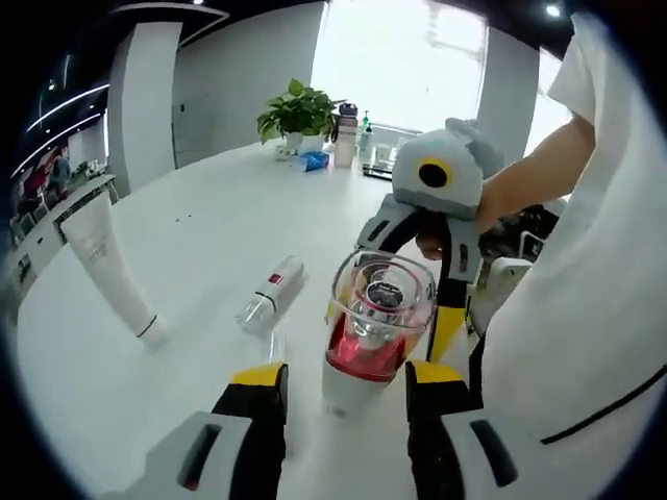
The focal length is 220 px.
Pixel (330,121) appears at a camera distance of 781mm.
Pixel (227,114) has a depth from the camera of 1984mm.
Looking through the camera, pixel (465,196) is about 148mm away.
Between pixel (306,319) and pixel (460,310), the one lying at greater depth is pixel (306,319).
Judging by eye, pixel (269,357) is 200mm from the camera.
The 3D distance between pixel (227,114) and pixel (460,310) comes to 3059mm.
